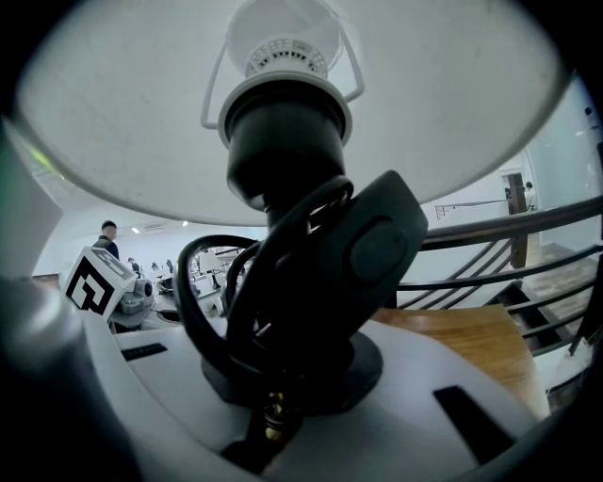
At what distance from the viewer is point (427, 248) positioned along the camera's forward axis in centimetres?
46.4

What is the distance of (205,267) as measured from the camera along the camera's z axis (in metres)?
1.249

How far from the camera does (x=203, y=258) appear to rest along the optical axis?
1264 mm

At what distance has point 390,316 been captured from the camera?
0.461 m
